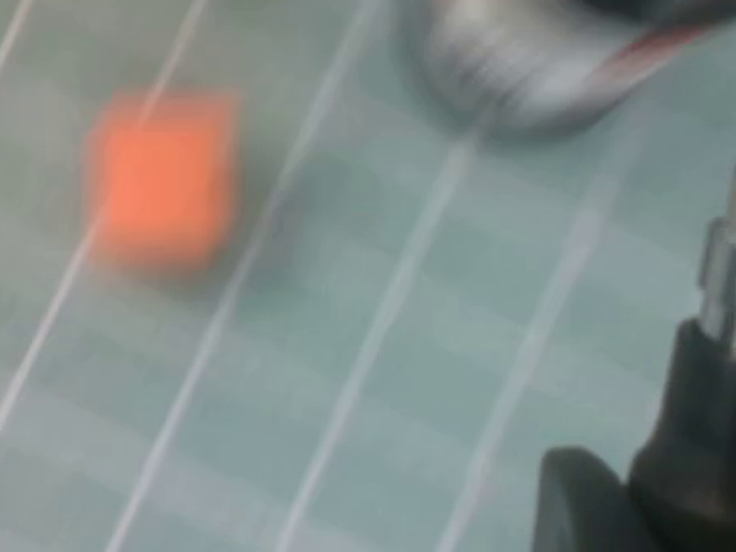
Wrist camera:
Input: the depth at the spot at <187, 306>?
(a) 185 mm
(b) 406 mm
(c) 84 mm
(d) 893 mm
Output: (b)
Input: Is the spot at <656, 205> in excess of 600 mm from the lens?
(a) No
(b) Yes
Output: (a)
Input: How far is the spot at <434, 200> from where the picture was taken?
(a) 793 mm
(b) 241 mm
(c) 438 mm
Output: (c)
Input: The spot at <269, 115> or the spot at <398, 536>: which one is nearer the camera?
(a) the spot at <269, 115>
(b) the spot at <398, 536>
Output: (b)
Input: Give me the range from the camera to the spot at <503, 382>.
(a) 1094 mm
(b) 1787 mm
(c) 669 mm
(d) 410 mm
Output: (d)
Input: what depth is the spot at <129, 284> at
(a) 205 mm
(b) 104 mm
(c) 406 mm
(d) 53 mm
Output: (c)
